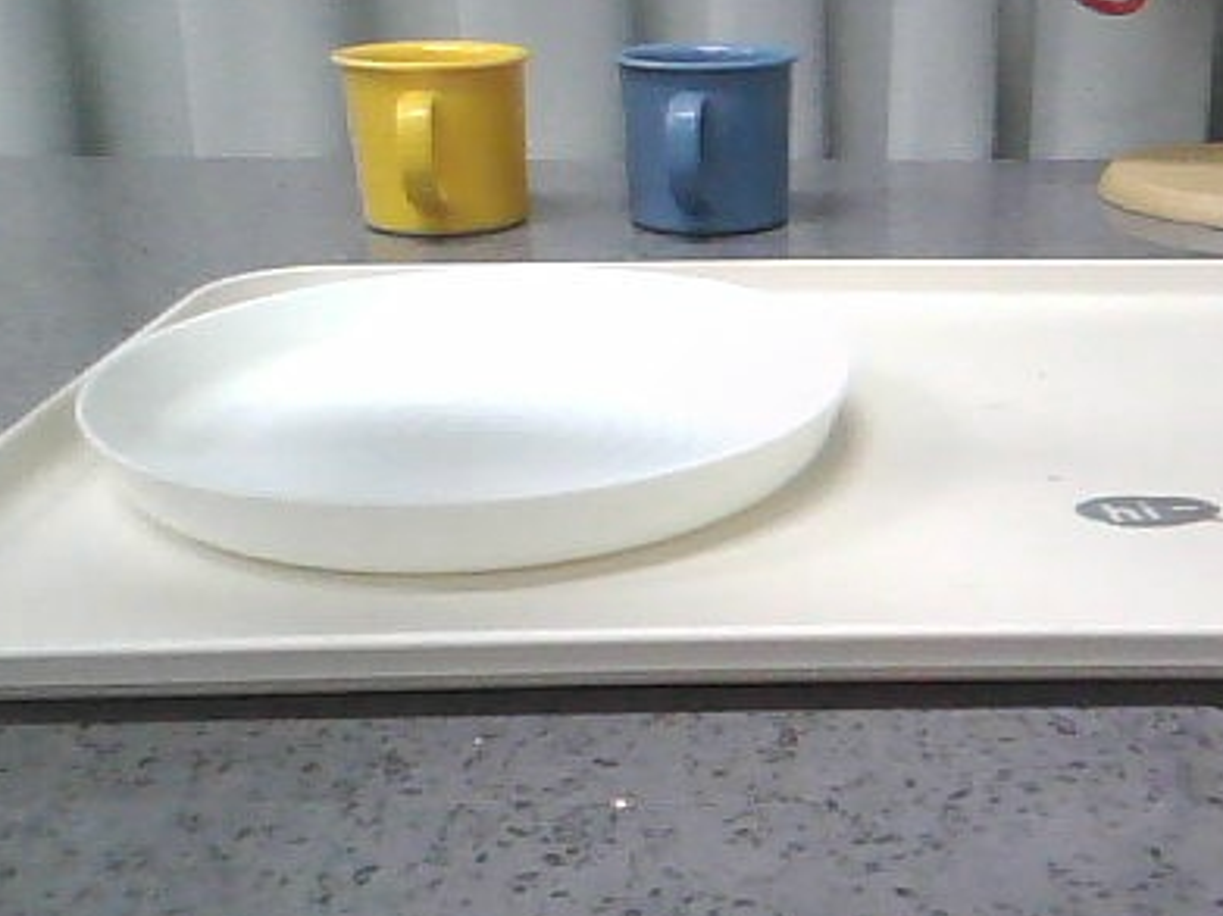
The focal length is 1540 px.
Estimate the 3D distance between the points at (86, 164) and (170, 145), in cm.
5.4
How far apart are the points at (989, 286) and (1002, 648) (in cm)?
26.4
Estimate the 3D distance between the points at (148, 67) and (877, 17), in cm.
39.0
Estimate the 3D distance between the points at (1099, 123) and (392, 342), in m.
0.447
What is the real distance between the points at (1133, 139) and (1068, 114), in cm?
3.6
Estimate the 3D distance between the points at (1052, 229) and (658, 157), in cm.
27.6
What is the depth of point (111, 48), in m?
0.820
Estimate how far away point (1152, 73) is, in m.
0.758
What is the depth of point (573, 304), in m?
0.463
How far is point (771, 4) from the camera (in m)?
0.746
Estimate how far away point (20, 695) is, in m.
0.265
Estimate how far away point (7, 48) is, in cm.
75.5
